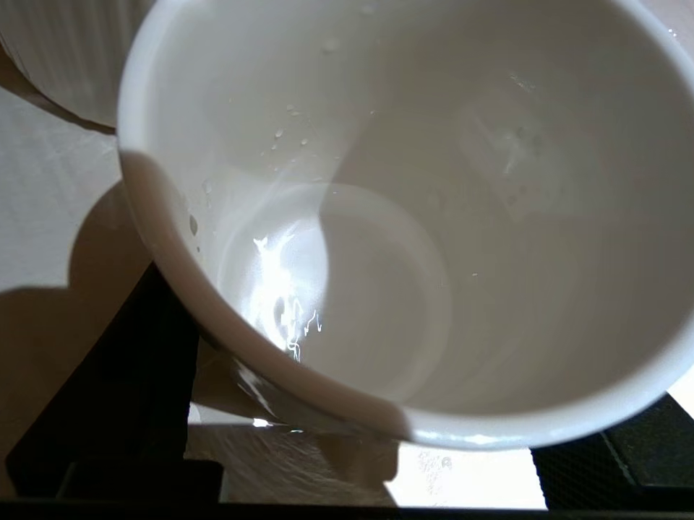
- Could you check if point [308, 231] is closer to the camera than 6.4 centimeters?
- No
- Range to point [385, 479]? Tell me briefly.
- Estimated at 15.7 centimeters.
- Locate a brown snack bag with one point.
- I can't tell, because I don't see any brown snack bag.
